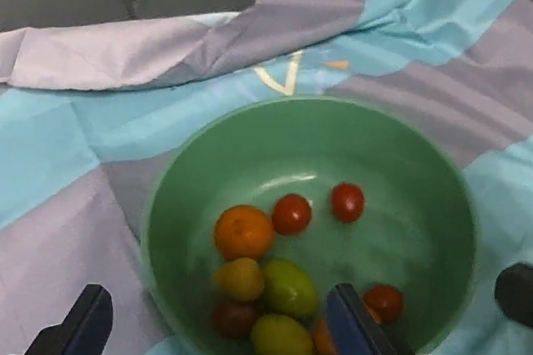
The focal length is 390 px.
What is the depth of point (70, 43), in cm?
41.7
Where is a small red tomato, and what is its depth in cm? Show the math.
Location: (292, 212)
Edges: (291, 193), (291, 234)
Span in the image = 234 - 193 = 41 px
Real span ≈ 3.0 cm
Depth = focal length · real span / span in the image = 390 · 3.0 / 41 = 28.5 cm
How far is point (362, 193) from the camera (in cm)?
28.3
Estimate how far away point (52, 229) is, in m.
0.297
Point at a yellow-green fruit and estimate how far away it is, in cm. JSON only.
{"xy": [282, 342], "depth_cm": 21.1}
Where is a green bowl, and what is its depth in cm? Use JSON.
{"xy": [413, 238], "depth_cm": 26.3}
